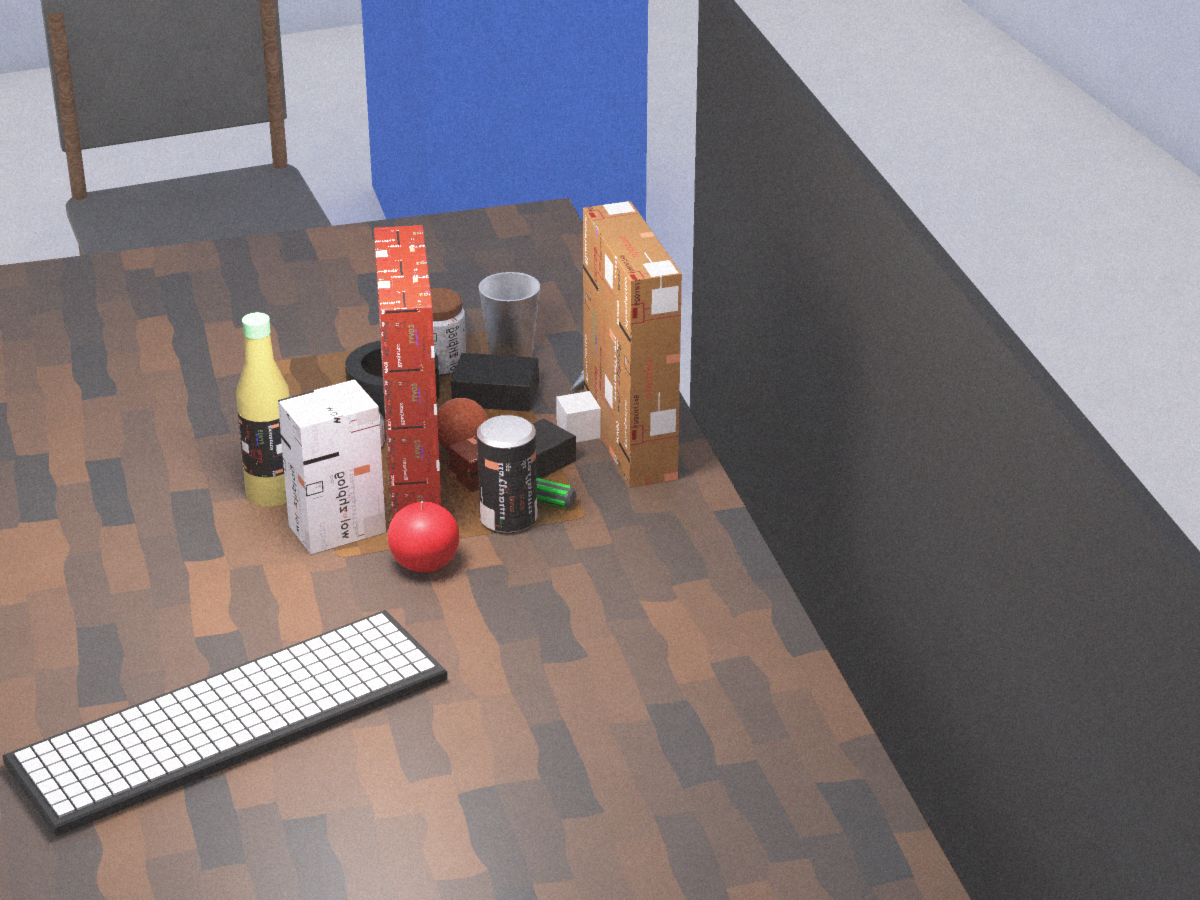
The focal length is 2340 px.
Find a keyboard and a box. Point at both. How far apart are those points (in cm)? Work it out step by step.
Keyboard: at (220, 721), depth ~ 235.2 cm
Box: at (496, 381), depth ~ 287.7 cm
Gap across the image ~ 43.8 cm
Depth gap = 287.7 - 235.2 = 52.5 cm
Total distance = sqrt(gap across the image**2 + depth gap**2) = sqrt(43.8**2 + 52.5**2) = 68.4 cm
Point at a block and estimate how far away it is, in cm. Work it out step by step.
Location: (579, 415)
Opposite edges: (578, 393), (579, 441)
Size in pixels = sqrt((579 - 578)**2 + (441 - 393)**2) = 48 px
Real size ~ 5.8 cm
Depth = focal length * real size / size in pixels = 2340 * 5.8 / 48 = 282.8 cm
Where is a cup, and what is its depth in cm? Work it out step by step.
Location: (510, 312)
Opposite edges: (509, 272), (509, 355)
Size in pixels = 355 - 272 = 83 px
Real size ~ 10.8 cm
Depth = focal length * real size / size in pixels = 2340 * 10.8 / 83 = 304.5 cm
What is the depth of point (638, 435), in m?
2.708
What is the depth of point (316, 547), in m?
2.627
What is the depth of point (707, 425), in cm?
356.6
